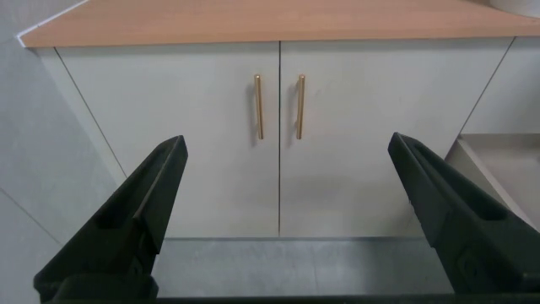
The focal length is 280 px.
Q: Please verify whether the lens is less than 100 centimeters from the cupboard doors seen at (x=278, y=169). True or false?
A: True.
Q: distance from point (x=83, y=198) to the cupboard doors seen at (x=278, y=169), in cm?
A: Roughly 44.2 centimeters.
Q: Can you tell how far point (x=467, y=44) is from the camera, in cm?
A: Roughly 45.6 centimeters.
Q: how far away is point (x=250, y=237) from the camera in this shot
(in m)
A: Roughly 0.983 meters.
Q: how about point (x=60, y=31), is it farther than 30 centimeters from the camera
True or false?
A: True.
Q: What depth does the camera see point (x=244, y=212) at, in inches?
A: Roughly 31.7 inches.
